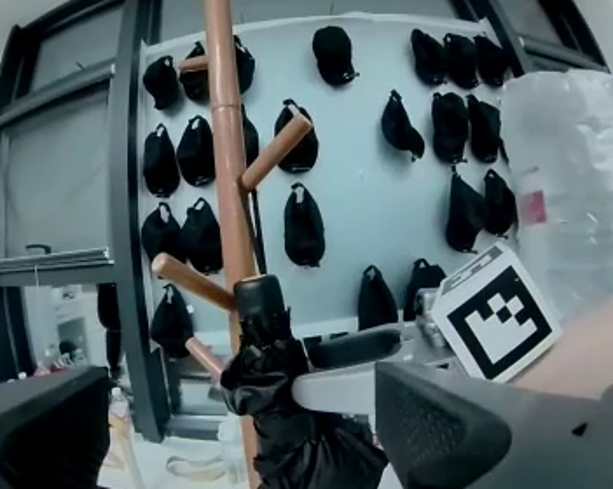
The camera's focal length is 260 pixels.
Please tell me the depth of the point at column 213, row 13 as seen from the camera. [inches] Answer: Approximately 9.4 inches
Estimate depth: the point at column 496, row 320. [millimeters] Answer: Approximately 138 millimeters
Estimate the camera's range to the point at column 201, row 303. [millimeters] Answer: Approximately 860 millimeters
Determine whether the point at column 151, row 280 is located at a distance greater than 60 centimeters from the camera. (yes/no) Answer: Yes
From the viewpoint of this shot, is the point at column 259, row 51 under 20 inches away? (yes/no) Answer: No
